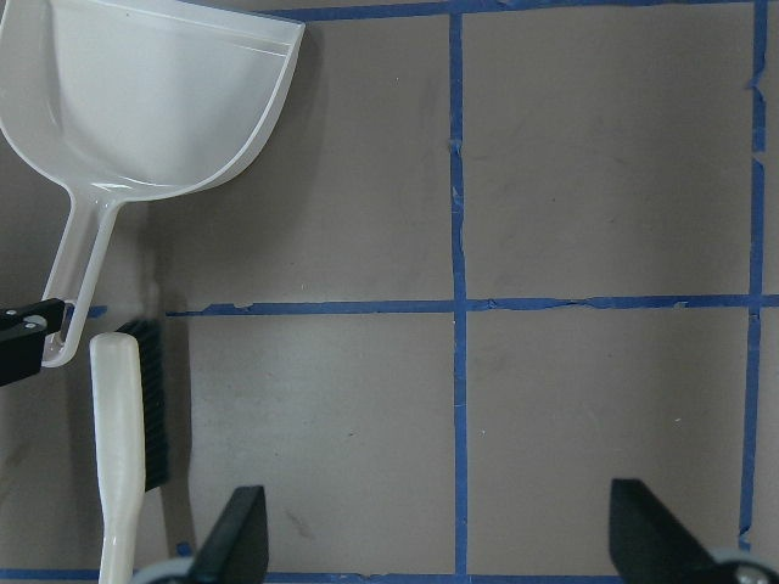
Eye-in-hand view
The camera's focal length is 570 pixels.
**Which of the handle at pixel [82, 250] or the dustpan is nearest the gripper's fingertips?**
the handle

